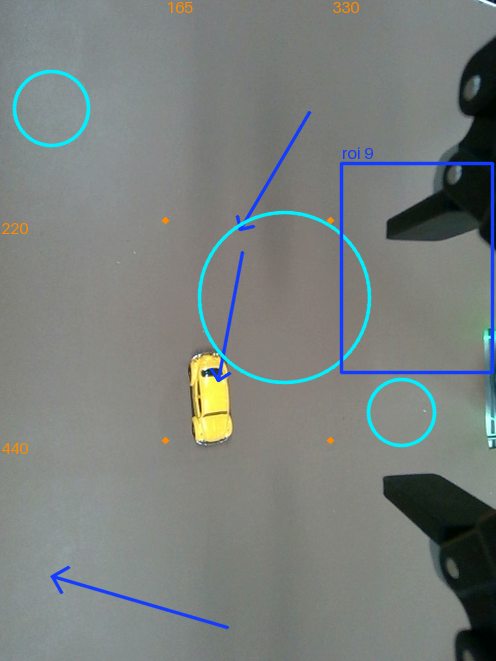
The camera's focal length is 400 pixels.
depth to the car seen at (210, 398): 47 centimetres
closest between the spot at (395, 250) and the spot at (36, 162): the spot at (36, 162)
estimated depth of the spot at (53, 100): 46 centimetres
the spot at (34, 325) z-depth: 44 centimetres
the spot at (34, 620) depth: 43 centimetres
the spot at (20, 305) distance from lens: 44 centimetres
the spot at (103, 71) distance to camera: 47 centimetres
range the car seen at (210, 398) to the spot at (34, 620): 30 centimetres
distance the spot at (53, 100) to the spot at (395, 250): 49 centimetres
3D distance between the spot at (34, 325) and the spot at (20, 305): 3 centimetres
